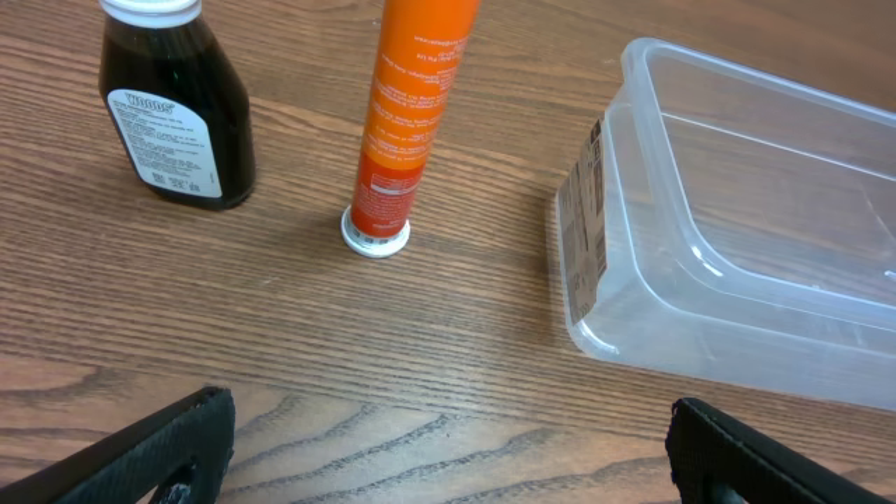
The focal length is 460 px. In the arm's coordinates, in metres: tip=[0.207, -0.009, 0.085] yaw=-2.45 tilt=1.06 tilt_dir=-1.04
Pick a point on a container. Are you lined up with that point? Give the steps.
Container: at (748, 282)
Going straight down, the gripper lands at: (375, 475)
Offset right in the image ~ 0.101 m
Offset up in the image ~ 0.048 m
Image right, in the arm's axes = (cos(yaw), sin(yaw)) = (cos(-2.45), sin(-2.45)) = (-0.770, -0.638)
Image up, in the arm's axes = (-sin(yaw), cos(yaw)) = (0.638, -0.770)
Move = offset right * image right + offset up * image up = 0.101 * (-0.770, -0.638) + 0.048 * (0.638, -0.770) = (-0.047, -0.101) m
Goal = tip + move = (0.207, -0.009) + (-0.047, -0.101) = (0.160, -0.110) m
Length of the move = sqrt((-0.047)**2 + (-0.101)**2) = 0.111 m
Lined up (within 0.02 m)? 0.111 >= 0.02, so no
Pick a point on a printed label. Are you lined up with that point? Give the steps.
Printed label: at (163, 128)
Going straight down, the gripper lands at: (375, 475)
Offset right in the image ~ -0.098 m
Offset up in the image ~ 0.109 m
Image right, in the arm's axes = (cos(yaw), sin(yaw)) = (cos(-2.45), sin(-2.45)) = (-0.770, -0.638)
Image up, in the arm's axes = (-sin(yaw), cos(yaw)) = (0.638, -0.770)
Move = offset right * image right + offset up * image up = -0.098 * (-0.770, -0.638) + 0.109 * (0.638, -0.770) = (0.145, -0.021) m
Goal = tip + move = (0.207, -0.009) + (0.145, -0.021) = (0.352, -0.030) m
Length of the move = sqrt(0.145**2 + (-0.021)**2) = 0.147 m
Lined up (within 0.02 m)? 0.147 >= 0.02, so no
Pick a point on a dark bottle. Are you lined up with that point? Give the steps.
Dark bottle: at (172, 91)
Going straight down, the gripper lands at: (375, 475)
Offset right in the image ~ -0.091 m
Offset up in the image ~ 0.109 m
Image right, in the arm's axes = (cos(yaw), sin(yaw)) = (cos(-2.45), sin(-2.45)) = (-0.770, -0.638)
Image up, in the arm's axes = (-sin(yaw), cos(yaw)) = (0.638, -0.770)
Move = offset right * image right + offset up * image up = -0.091 * (-0.770, -0.638) + 0.109 * (0.638, -0.770) = (0.140, -0.026) m
Goal = tip + move = (0.207, -0.009) + (0.140, -0.026) = (0.347, -0.035) m
Length of the move = sqrt(0.140**2 + (-0.026)**2) = 0.142 m
Lined up (within 0.02 m)? 0.142 >= 0.02, so no
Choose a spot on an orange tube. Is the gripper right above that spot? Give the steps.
Orange tube: at (427, 25)
Going straight down, the gripper lands at: (375, 475)
Offset right in the image ~ -0.013 m (measured parallel to the ground, though from here the point appears right of the landing spot)
Offset up in the image ~ 0.100 m
Image right, in the arm's axes = (cos(yaw), sin(yaw)) = (cos(-2.45), sin(-2.45)) = (-0.770, -0.638)
Image up, in the arm's axes = (-sin(yaw), cos(yaw)) = (0.638, -0.770)
Move = offset right * image right + offset up * image up = -0.013 * (-0.770, -0.638) + 0.100 * (0.638, -0.770) = (0.074, -0.069) m
Goal = tip + move = (0.207, -0.009) + (0.074, -0.069) = (0.281, -0.078) m
Length of the move = sqrt(0.074**2 + (-0.069)**2) = 0.101 m
Lined up (within 0.02 m)? 0.101 >= 0.02, so no
